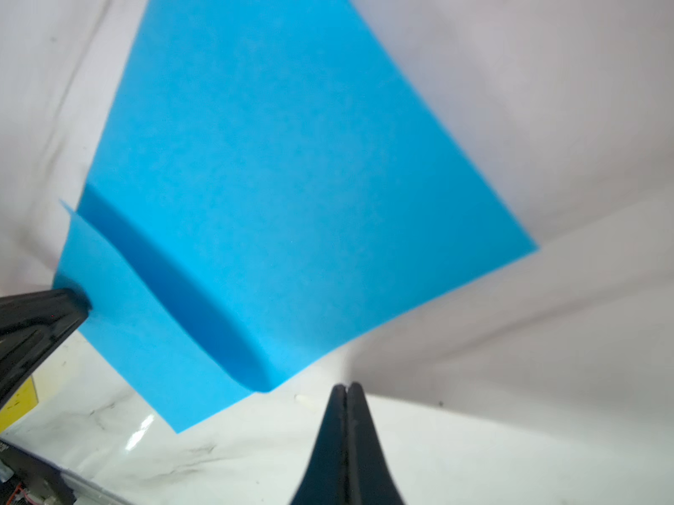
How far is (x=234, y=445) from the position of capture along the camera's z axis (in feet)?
0.504

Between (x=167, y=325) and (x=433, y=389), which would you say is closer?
(x=433, y=389)

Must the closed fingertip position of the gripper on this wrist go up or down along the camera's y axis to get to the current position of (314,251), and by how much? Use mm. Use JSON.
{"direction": "up", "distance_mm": 47}

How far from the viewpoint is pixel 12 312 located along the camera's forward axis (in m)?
0.121

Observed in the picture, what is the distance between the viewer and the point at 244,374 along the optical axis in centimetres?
12.3

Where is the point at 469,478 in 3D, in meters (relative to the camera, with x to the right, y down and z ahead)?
(0.048, 0.076, 0.103)

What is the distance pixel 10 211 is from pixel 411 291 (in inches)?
7.14

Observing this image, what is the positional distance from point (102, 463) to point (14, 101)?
26.9 centimetres

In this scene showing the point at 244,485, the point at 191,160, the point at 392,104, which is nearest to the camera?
the point at 392,104

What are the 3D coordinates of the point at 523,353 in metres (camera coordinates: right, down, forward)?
(0.050, 0.025, 0.075)

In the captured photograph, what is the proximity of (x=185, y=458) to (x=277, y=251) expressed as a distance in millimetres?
169

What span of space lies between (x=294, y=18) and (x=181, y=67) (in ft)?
0.112

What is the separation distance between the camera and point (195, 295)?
0.362 ft

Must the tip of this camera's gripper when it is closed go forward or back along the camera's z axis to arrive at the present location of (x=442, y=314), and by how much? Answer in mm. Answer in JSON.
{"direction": "back", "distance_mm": 18}

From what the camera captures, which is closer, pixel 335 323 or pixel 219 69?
pixel 219 69

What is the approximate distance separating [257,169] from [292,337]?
0.186 feet

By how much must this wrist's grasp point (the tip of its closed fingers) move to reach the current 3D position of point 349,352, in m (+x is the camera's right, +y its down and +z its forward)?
(0.003, -0.015, 0.001)

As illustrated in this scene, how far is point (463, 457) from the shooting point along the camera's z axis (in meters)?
0.100

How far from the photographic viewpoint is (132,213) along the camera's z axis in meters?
0.102

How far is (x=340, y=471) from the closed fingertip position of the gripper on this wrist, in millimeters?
33

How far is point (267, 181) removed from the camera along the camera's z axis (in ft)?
0.257

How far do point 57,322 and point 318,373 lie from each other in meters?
0.123

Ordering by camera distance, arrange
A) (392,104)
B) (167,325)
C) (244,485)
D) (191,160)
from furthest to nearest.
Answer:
(244,485) > (167,325) > (191,160) > (392,104)

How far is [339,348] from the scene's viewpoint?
0.098 m

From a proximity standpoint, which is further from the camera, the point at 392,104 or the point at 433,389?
the point at 433,389

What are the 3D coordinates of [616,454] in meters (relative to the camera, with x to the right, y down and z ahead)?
(0.078, 0.052, 0.079)

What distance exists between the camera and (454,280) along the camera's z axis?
0.241 feet
